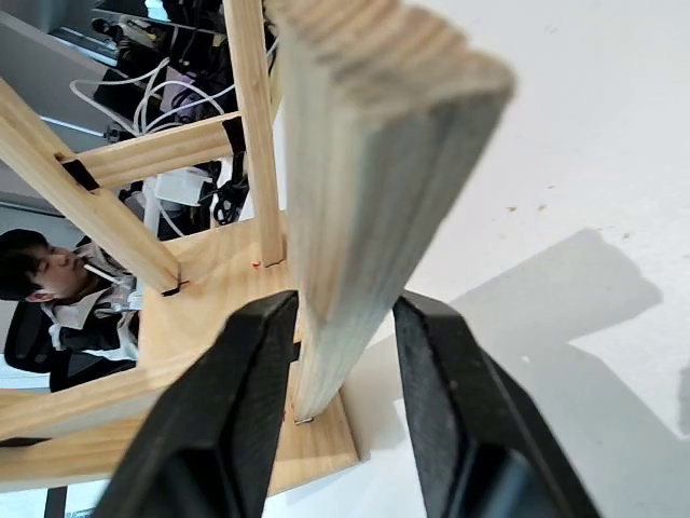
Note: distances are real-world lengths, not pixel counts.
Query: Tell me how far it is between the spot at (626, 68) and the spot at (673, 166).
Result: 46mm
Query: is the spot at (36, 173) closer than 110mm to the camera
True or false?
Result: false
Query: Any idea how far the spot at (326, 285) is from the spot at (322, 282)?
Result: 1mm
